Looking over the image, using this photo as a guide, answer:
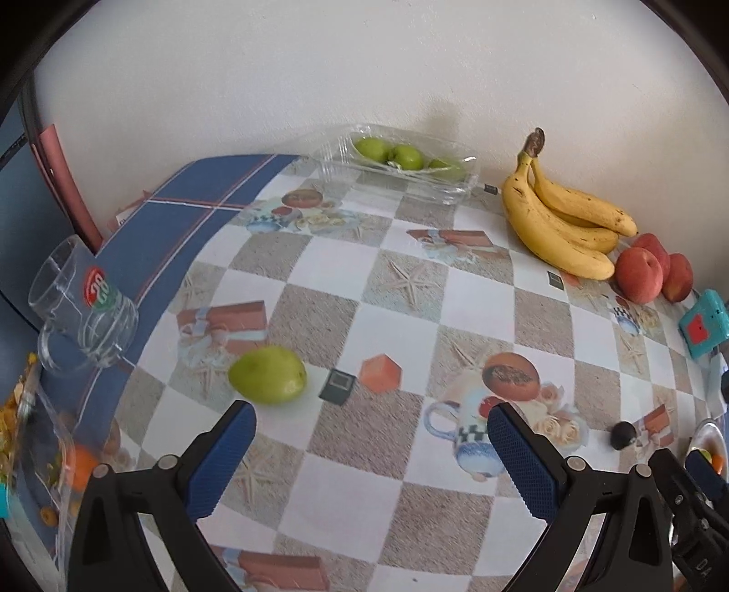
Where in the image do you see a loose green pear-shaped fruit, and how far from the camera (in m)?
[268, 375], 0.163 m

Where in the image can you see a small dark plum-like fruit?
(623, 435)

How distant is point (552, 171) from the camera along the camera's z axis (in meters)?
0.288

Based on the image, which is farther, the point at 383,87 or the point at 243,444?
the point at 383,87

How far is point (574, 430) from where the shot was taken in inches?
6.71

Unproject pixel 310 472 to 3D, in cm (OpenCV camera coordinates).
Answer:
(-3.9, 9.9, 16.2)

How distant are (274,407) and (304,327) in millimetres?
67

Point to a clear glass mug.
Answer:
(82, 309)

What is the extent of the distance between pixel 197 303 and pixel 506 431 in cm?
25.9

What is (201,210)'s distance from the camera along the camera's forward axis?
31.2 cm

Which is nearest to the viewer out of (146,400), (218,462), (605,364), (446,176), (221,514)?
(218,462)

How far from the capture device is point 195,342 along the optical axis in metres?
0.208

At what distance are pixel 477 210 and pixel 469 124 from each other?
4.96 inches

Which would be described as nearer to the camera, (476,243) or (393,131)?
(476,243)

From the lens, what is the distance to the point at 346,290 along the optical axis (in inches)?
9.18

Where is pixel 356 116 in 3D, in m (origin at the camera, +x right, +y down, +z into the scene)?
(-0.018, -0.292, 0.322)

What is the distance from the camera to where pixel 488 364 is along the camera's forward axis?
0.203 meters

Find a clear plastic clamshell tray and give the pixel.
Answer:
(451, 189)

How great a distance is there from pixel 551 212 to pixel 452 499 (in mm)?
327

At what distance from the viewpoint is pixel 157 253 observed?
0.270 metres

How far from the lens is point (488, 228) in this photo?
0.293 metres
